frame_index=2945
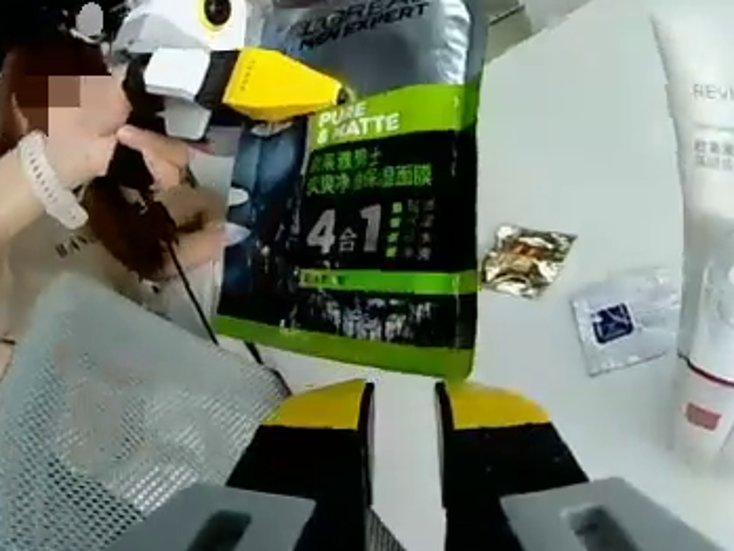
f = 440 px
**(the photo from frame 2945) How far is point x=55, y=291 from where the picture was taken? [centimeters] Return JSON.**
{"estimate_cm": 20.8}

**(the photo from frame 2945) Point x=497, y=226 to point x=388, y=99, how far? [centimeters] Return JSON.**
{"estimate_cm": 21.6}

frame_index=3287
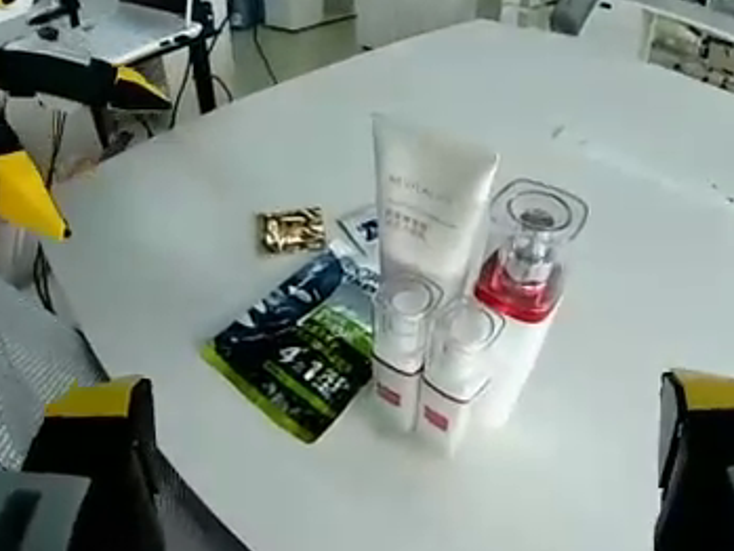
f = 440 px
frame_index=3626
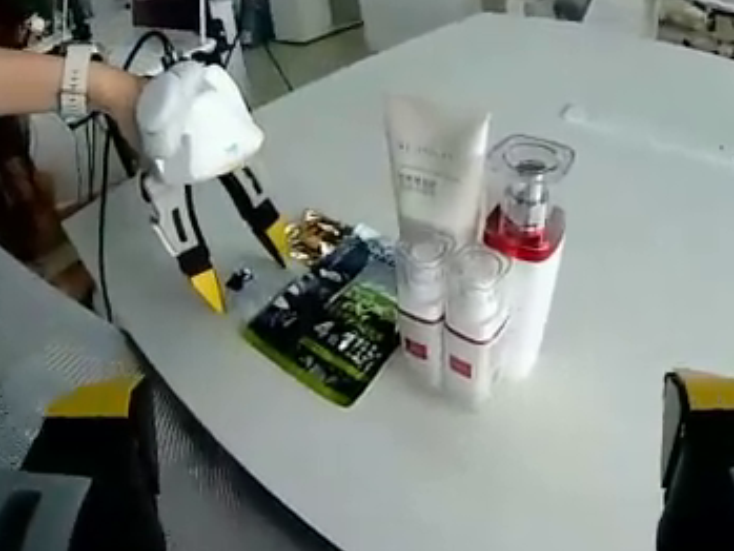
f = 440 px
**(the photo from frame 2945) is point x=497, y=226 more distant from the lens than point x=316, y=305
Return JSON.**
{"estimate": true}

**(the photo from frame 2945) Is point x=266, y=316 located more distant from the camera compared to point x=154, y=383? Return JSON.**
{"estimate": false}

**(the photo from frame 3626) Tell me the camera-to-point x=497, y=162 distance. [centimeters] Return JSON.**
{"estimate_cm": 19.5}

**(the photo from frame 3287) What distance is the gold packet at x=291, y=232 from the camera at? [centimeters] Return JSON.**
{"estimate_cm": 41.4}

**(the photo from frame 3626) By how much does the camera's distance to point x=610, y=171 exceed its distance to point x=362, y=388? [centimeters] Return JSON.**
{"estimate_cm": 14.1}

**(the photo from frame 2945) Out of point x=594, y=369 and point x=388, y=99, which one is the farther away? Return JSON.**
{"estimate": "point x=594, y=369"}

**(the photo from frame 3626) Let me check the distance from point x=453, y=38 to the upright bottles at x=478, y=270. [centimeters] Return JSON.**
{"estimate_cm": 86.5}

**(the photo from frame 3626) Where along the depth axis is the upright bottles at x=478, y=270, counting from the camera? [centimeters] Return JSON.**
{"estimate_cm": 20.4}

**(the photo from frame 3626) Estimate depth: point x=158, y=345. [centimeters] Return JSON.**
{"estimate_cm": 34.6}

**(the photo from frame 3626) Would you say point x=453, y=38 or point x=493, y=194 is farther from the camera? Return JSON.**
{"estimate": "point x=453, y=38"}

